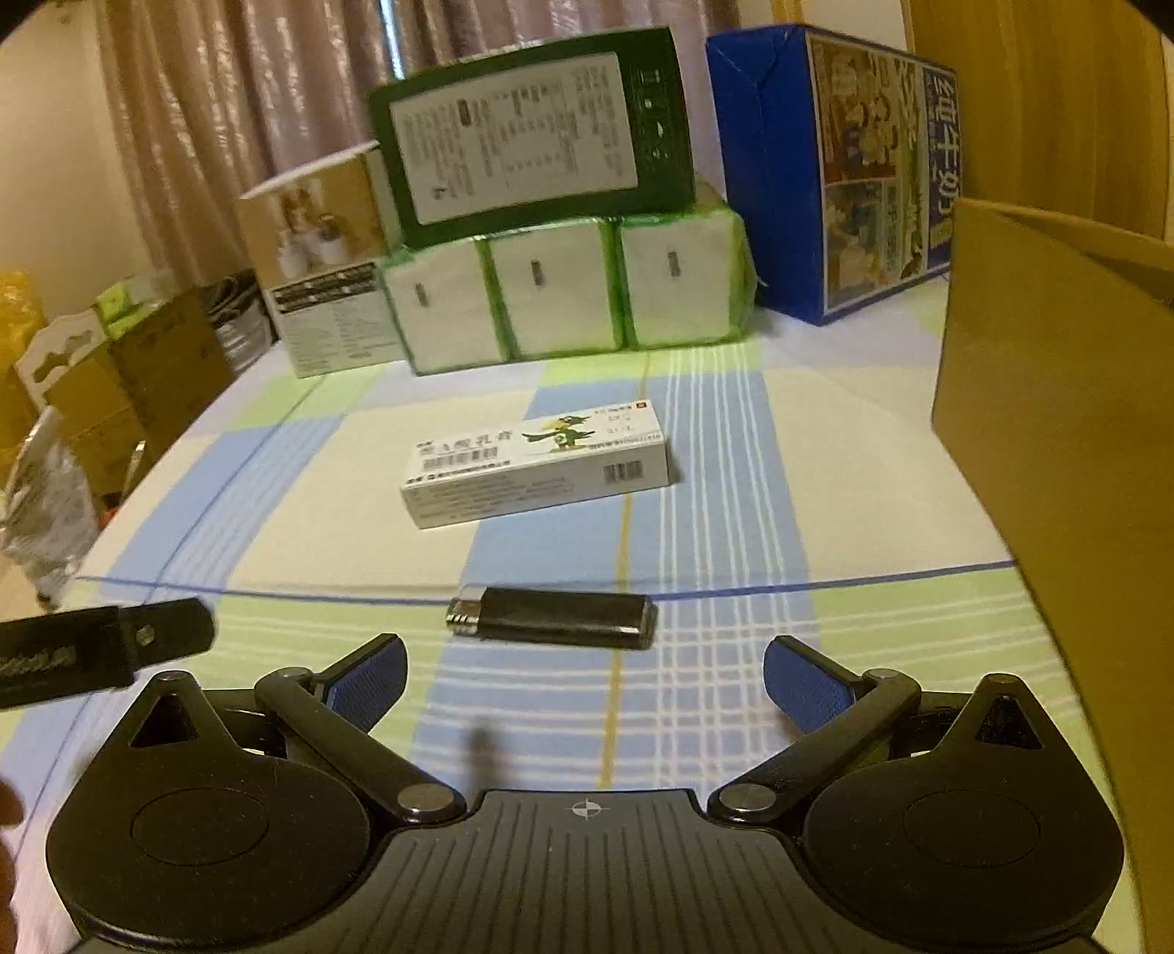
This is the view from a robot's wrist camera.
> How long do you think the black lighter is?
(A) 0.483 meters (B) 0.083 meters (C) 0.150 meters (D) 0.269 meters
B
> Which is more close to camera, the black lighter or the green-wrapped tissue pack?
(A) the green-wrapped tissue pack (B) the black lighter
B
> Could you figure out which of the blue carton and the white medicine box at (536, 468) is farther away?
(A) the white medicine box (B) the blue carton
B
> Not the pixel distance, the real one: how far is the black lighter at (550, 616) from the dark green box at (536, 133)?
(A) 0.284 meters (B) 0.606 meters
A
